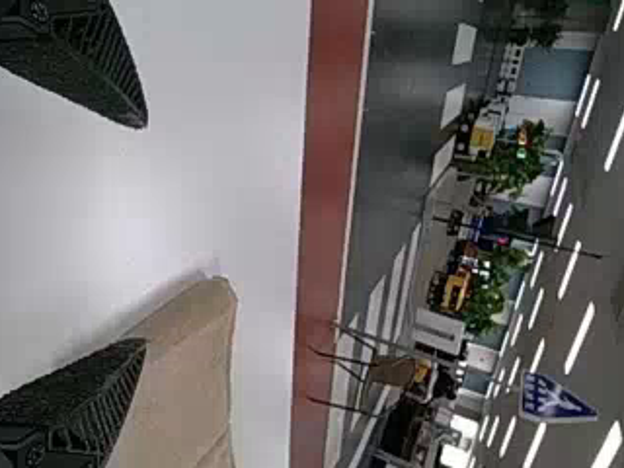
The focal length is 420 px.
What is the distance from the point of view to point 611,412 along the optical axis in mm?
4657

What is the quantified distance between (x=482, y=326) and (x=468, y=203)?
3284mm

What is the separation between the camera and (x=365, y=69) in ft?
9.912

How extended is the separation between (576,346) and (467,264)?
5434 millimetres

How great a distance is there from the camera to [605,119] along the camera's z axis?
897.9 centimetres

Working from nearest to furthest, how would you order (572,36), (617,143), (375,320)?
1. (375,320)
2. (617,143)
3. (572,36)

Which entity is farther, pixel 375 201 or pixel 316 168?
pixel 375 201

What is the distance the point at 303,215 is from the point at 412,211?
12.270ft

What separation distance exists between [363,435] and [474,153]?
5.886 m

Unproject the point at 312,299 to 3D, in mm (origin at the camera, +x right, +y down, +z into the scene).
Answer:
(8, 495, 3207)

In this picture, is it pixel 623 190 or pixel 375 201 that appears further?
pixel 623 190

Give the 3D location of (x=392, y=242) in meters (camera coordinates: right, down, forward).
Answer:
(1.025, 0.111, 5.355)

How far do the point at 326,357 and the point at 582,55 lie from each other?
561.42 inches

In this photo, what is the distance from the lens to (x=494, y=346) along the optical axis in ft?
46.740

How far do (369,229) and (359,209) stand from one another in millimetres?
528

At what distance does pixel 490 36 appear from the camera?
9.530m

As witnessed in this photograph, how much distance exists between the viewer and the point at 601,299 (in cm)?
606.1

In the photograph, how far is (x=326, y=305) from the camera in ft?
11.596

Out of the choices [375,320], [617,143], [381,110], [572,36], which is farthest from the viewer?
[572,36]

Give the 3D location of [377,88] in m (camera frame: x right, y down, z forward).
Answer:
(0.526, -1.170, 3.388)

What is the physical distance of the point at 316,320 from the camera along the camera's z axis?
11.121ft

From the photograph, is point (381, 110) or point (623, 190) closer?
point (381, 110)

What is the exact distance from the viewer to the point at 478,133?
850.8 centimetres
